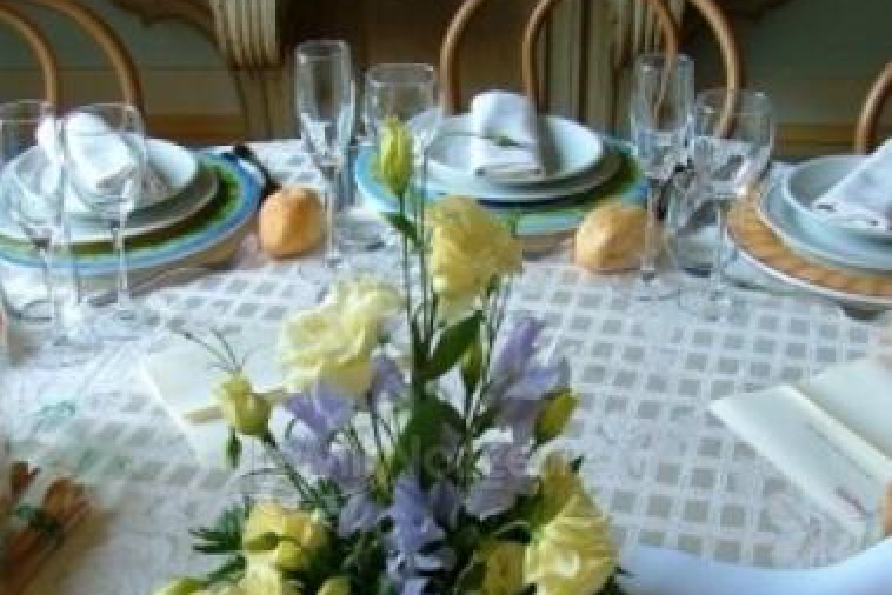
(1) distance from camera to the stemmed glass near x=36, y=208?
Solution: 174.5 centimetres
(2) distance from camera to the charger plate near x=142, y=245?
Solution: 188.7 centimetres
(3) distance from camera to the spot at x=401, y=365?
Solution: 134.0 centimetres
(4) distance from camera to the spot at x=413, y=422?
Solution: 130.7 centimetres
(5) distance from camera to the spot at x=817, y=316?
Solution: 180.4 centimetres
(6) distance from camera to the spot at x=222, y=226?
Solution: 192.2 centimetres
